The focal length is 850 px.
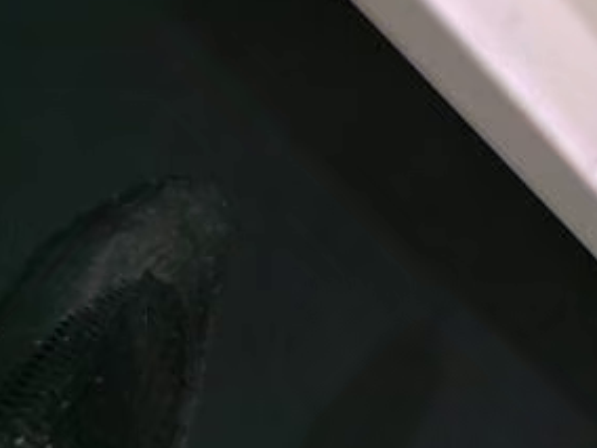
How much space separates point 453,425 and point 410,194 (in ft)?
0.152

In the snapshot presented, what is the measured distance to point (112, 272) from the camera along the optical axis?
3.11 inches

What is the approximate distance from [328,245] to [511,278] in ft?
0.125

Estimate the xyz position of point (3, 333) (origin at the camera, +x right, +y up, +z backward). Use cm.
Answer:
(-2.3, -0.8, -7.3)

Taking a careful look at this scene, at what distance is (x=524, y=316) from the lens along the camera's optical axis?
0.545 feet

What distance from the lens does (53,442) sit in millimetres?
69

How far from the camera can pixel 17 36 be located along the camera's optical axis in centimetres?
13.0

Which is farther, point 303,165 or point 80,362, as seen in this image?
point 303,165

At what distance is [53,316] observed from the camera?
0.074 m

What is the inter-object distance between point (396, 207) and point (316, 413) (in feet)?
0.128

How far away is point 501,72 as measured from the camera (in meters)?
0.140

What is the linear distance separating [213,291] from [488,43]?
0.073m

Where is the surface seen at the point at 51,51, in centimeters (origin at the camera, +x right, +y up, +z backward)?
(-3.6, 2.6, -13.2)

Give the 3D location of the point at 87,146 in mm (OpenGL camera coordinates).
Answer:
(-32, 12, -136)

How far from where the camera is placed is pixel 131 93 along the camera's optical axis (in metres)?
0.137

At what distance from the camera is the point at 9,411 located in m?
0.067

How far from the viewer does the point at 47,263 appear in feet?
0.267

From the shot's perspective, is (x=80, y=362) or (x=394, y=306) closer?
(x=80, y=362)

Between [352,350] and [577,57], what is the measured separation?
67 mm
